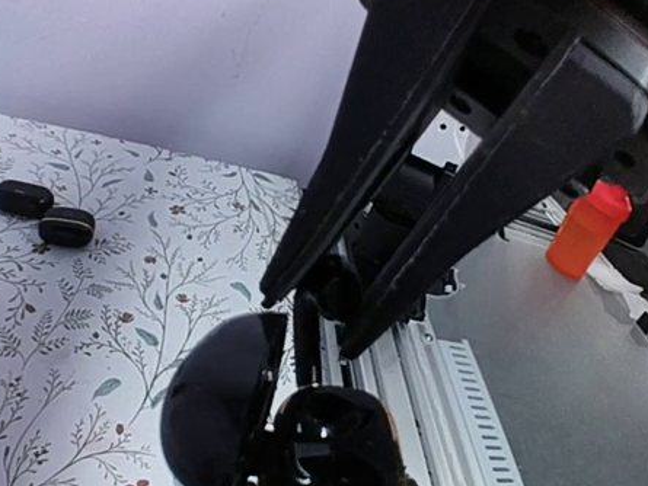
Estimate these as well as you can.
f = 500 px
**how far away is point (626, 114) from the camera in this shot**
3 in

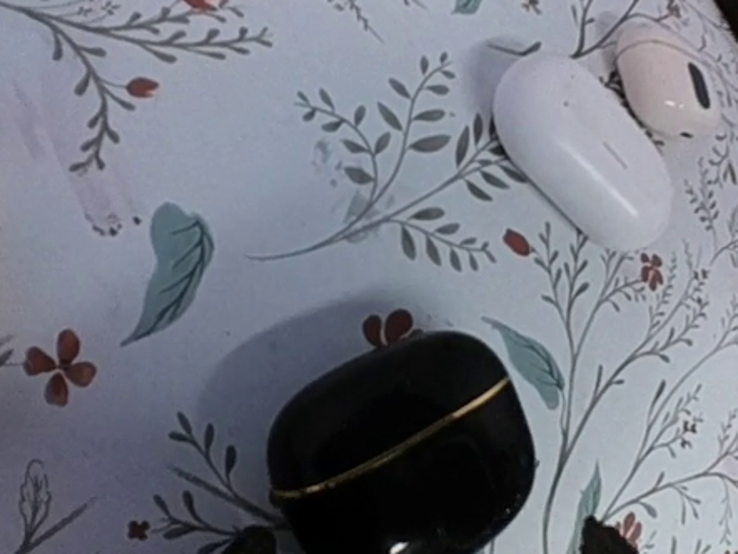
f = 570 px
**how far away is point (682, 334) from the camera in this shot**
7 in

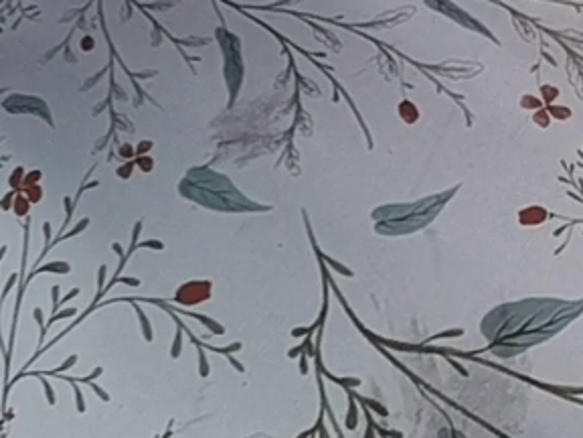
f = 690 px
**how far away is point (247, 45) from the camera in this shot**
9 in

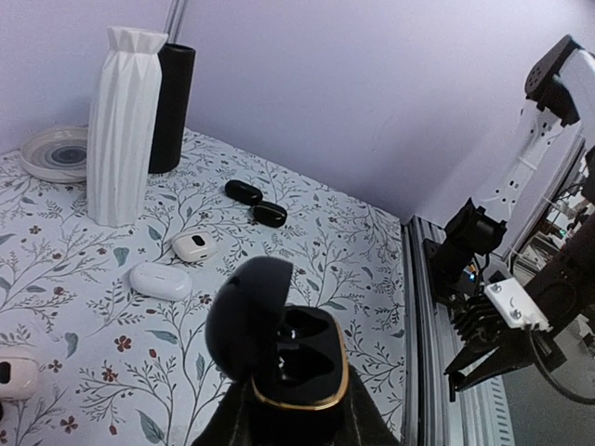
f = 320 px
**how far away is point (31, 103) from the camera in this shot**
16 in

